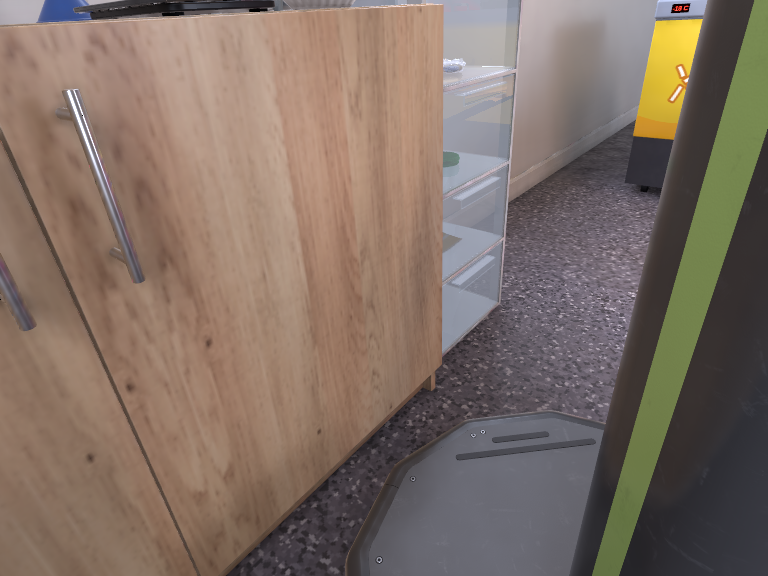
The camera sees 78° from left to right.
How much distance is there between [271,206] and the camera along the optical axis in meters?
0.59

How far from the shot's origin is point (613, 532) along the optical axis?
0.873ft

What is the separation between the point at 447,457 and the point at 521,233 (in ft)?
4.60

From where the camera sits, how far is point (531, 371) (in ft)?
3.87

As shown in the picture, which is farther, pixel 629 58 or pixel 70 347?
pixel 629 58

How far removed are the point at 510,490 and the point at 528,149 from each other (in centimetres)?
194.5

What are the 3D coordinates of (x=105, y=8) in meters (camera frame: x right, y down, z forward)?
(-0.304, -0.305, 0.517)

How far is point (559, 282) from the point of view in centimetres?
154.6

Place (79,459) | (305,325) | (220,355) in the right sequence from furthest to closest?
(305,325)
(220,355)
(79,459)

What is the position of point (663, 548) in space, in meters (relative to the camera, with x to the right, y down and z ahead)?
(0.131, 0.122, 0.222)

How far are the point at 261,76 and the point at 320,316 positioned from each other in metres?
0.34

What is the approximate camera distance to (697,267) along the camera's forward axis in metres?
0.18

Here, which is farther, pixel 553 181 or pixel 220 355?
pixel 553 181

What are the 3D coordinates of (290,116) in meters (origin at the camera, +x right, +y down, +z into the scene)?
(-0.113, -0.208, 0.574)

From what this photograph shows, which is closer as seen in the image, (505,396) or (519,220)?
(505,396)

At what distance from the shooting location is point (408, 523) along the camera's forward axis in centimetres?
56.9

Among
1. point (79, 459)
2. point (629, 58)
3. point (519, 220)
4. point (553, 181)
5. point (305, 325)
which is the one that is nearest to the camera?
point (79, 459)

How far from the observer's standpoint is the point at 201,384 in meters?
0.58

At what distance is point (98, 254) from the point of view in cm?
44.8

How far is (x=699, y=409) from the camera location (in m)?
0.19

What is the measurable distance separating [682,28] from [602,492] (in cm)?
216.5

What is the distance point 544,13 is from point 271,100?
1.89 metres

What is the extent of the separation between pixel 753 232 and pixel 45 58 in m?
0.48
